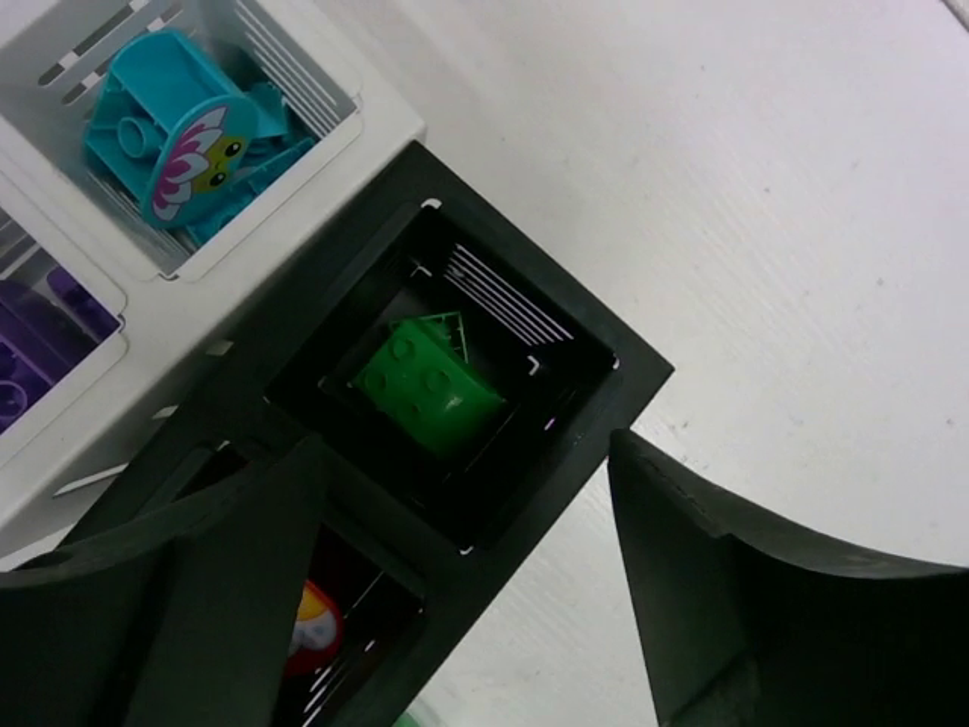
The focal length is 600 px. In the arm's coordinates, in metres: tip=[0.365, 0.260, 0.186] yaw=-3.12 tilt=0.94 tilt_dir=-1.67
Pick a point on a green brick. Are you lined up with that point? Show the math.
Green brick: pixel (415, 379)
Spot straight below the gripper: (438, 429)
Offset right in the image ≈ -0.010 m
Offset up in the image ≈ 0.020 m
Image right, in the arm's axes = (cos(yaw), sin(yaw)) = (cos(-3.12), sin(-3.12)) = (-1.000, -0.022)
Image up, in the arm's axes = (-sin(yaw), cos(yaw)) = (0.022, -1.000)
Move = offset right × image right + offset up × image up = -0.010 × (-1.000, -0.022) + 0.020 × (0.022, -1.000) = (0.010, -0.020) m
Target = tip + move = (0.365, 0.260) + (0.010, -0.020) = (0.375, 0.240) m
Length of the move = √(0.010² + (-0.020)²) = 0.022 m
Lined up (within 0.02 m)? 0.022 ≥ 0.02, so no
